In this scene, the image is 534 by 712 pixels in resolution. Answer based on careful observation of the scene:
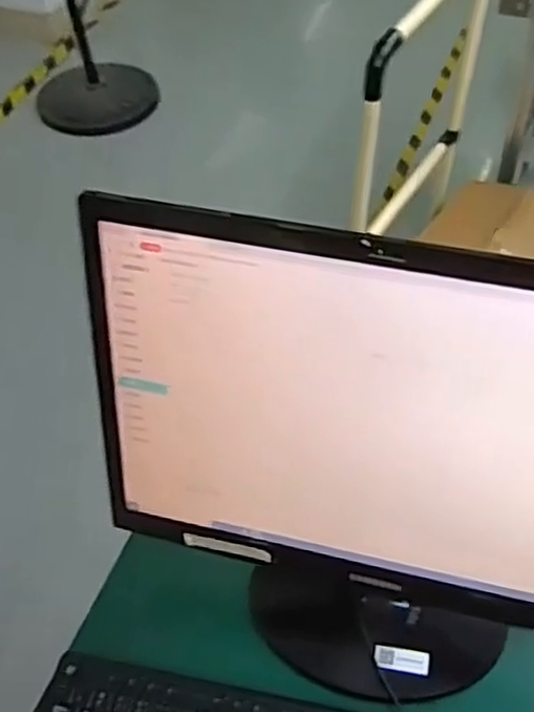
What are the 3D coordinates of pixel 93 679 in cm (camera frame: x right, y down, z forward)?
(-16.5, 30.9, 70.0)

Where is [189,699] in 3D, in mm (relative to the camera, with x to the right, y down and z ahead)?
(-73, 321, 679)

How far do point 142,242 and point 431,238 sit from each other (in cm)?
155.8

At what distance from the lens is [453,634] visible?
2.384 ft

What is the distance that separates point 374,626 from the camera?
2.368 feet

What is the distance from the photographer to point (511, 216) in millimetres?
1846

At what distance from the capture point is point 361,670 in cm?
70.0

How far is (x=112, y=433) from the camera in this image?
681mm

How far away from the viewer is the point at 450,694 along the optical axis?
0.687m

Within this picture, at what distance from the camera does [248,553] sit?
0.688m

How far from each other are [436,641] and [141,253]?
0.461 metres

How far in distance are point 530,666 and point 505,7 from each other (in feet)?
5.086

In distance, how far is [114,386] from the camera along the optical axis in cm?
65.6

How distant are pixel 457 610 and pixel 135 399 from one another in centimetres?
38.8

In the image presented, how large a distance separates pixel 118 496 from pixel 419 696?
13.48 inches

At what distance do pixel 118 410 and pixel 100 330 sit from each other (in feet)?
0.252

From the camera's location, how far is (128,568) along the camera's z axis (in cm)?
79.7

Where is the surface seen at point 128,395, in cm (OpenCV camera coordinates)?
(-11.7, 3.7, 66.1)
